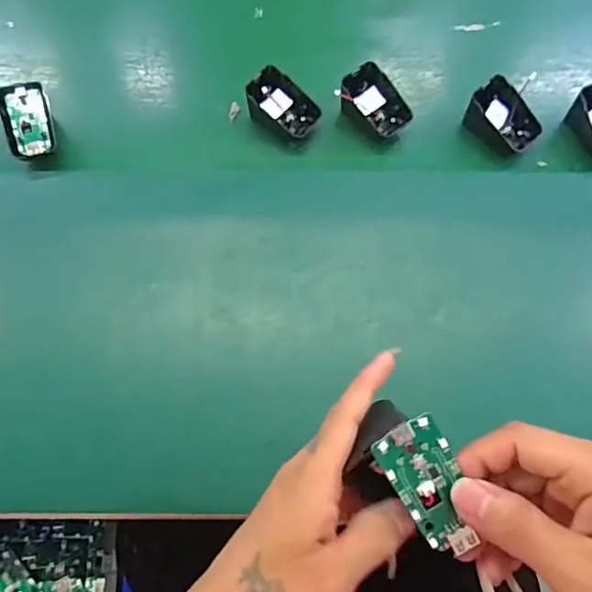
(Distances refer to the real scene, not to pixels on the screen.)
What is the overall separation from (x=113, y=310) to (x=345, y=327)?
0.195 metres

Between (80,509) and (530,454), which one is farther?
(80,509)

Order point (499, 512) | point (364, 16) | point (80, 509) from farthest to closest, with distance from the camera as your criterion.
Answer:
point (364, 16)
point (80, 509)
point (499, 512)

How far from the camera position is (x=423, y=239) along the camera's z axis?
47.9 centimetres

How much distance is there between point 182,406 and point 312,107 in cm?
29.7

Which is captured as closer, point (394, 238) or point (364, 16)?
point (394, 238)

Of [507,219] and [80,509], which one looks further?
[507,219]

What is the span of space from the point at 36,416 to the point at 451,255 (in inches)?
14.65

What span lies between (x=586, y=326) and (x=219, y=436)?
0.317 m

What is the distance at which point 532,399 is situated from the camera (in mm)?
443

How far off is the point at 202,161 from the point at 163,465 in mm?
289

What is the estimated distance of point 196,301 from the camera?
0.443m

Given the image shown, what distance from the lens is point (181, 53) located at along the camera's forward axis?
0.675 m

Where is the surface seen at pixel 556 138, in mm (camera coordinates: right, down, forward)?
(254, -153, 540)

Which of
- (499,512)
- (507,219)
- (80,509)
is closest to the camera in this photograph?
(499,512)

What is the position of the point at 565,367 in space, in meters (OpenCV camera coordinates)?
(0.222, 0.059, 0.450)

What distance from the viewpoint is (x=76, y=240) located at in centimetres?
47.1

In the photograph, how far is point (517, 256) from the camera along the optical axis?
0.475 m

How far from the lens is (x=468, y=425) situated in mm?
430

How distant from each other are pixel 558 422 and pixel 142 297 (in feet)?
1.175

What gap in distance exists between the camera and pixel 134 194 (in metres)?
0.504

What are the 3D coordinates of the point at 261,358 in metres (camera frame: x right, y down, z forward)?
(-0.029, 0.052, 0.434)

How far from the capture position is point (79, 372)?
0.434 metres
